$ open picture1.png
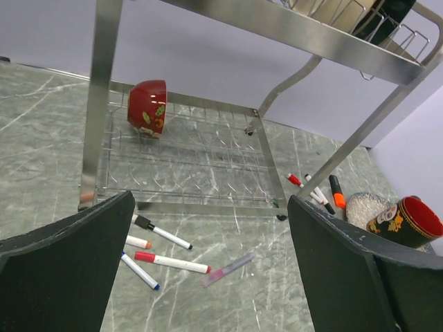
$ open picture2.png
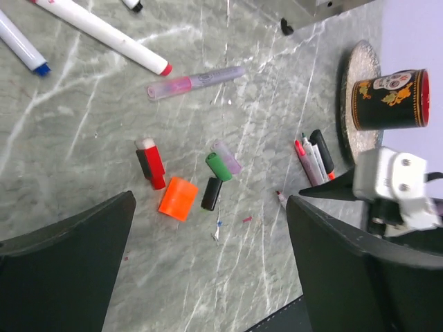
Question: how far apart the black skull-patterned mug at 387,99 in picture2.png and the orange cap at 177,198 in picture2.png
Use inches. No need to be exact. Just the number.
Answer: 18

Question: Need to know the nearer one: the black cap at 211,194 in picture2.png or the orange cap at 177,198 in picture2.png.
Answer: orange cap

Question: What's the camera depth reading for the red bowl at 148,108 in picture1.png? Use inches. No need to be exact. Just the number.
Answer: 19

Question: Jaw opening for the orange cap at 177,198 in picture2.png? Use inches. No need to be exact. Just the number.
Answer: 1

